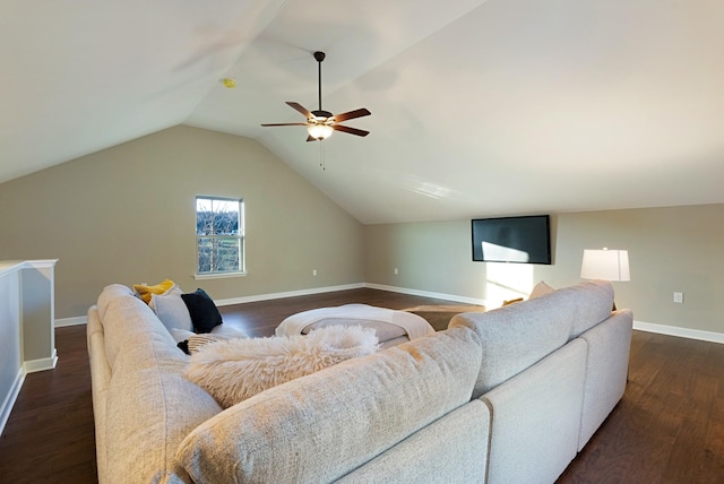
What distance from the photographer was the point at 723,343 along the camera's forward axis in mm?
3822

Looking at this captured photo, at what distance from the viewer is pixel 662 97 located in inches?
109

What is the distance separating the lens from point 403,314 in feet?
10.3

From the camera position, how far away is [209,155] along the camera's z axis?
585 cm

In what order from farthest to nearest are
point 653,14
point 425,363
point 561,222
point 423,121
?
point 561,222
point 423,121
point 653,14
point 425,363

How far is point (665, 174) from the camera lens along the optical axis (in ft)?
11.9

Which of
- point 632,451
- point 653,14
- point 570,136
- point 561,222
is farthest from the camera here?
point 561,222

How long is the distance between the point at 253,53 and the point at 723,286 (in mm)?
5615

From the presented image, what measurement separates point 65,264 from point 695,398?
693 centimetres

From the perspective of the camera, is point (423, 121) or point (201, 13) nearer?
point (201, 13)

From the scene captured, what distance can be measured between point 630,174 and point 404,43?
288cm

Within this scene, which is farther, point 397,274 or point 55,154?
point 397,274

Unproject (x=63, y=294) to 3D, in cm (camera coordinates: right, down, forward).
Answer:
(-406, 72, 465)

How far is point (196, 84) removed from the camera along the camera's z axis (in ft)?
11.6

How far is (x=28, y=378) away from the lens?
2896mm

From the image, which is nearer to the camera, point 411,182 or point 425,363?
point 425,363

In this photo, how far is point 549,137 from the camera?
140 inches

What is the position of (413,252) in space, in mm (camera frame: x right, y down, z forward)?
(1081, 226, 7164)

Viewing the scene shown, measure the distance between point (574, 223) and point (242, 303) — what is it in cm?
552

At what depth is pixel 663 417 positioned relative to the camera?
2.27 metres

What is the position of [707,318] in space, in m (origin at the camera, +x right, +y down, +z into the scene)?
(3.99, 0.88, 3.94)

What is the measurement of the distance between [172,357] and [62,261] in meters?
5.00

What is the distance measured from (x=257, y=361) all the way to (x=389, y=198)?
5655mm
